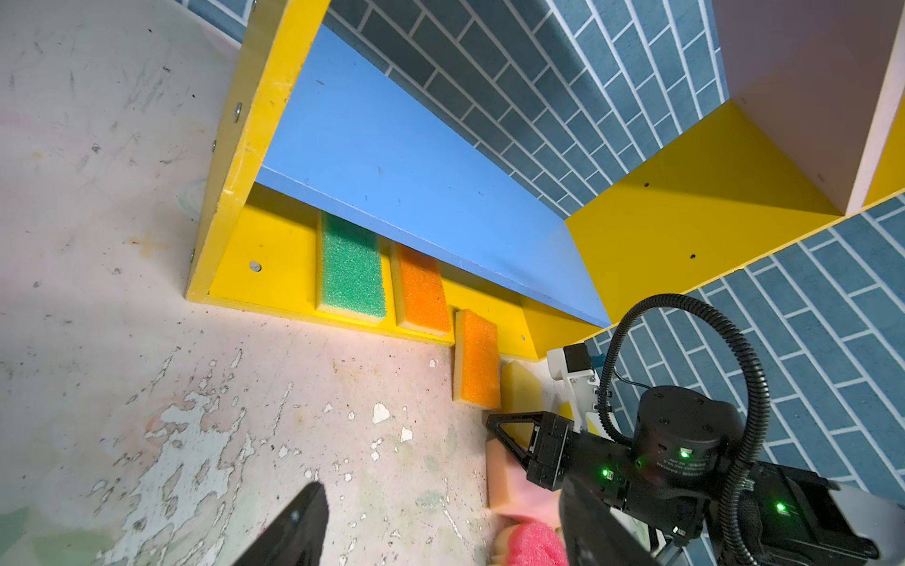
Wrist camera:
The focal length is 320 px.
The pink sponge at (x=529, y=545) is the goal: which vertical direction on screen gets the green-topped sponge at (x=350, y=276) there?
down
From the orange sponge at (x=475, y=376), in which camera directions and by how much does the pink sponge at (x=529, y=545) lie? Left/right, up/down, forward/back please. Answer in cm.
4.9 to the right, then 14.9 down, then 6.6 back
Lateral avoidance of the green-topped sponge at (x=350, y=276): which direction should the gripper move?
right
